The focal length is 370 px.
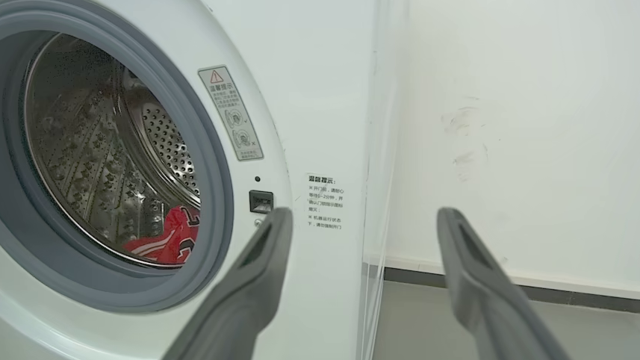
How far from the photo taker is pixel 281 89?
29.3 centimetres

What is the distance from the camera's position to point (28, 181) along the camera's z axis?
20.48 inches

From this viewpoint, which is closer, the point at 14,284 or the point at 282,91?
the point at 282,91

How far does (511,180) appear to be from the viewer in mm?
868

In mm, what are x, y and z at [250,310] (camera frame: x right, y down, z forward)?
(-15, 29, 81)

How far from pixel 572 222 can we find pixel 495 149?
0.908 ft

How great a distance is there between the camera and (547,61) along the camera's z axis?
775 mm

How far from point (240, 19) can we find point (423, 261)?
87.1cm

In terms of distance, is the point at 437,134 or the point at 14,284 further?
the point at 437,134

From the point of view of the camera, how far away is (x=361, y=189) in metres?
0.305

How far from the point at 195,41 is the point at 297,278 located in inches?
8.89

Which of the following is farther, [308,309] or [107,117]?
[107,117]

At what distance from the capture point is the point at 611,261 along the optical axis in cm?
85.0

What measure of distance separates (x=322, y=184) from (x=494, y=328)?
243mm

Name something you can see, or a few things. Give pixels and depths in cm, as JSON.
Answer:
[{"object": "clothes", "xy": [170, 240], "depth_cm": 65.6}]

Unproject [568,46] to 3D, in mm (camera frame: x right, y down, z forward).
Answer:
(543, -294, 755)

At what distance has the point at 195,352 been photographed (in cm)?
6.9

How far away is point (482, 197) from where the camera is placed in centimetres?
90.1
